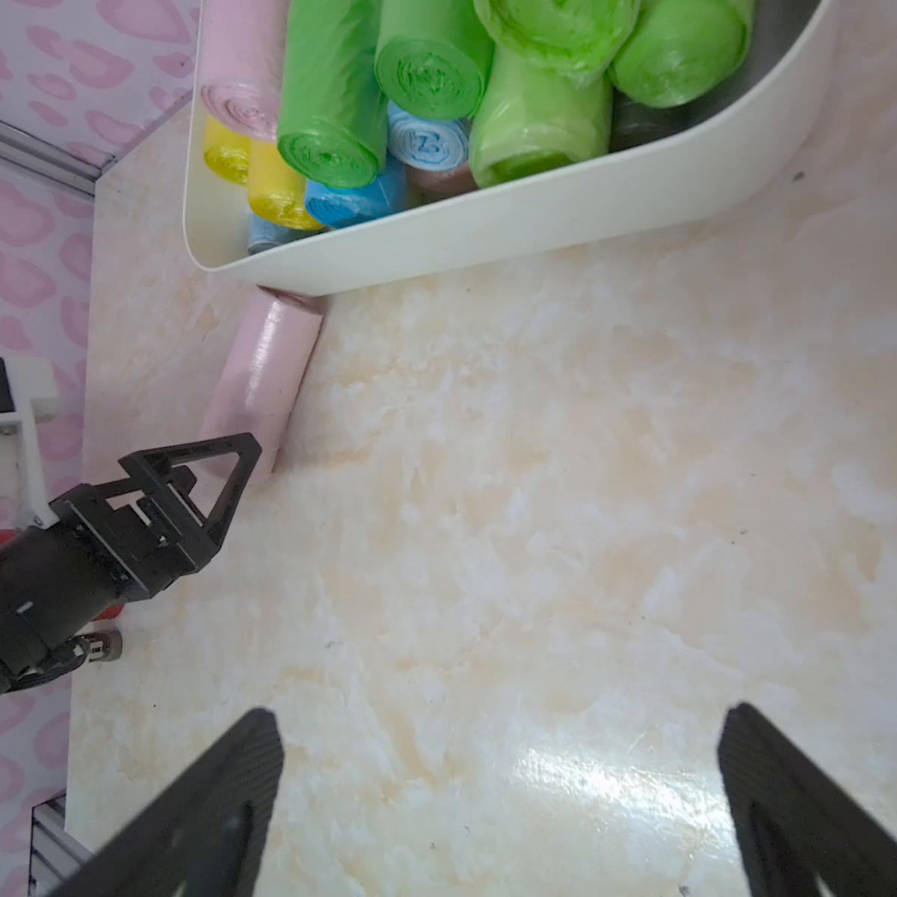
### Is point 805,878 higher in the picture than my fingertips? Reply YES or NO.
NO.

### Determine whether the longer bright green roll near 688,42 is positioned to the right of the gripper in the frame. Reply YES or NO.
YES

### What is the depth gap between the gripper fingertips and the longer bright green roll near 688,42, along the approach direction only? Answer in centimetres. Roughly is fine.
Around 14 cm forward.

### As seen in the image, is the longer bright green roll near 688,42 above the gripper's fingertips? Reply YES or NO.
YES.

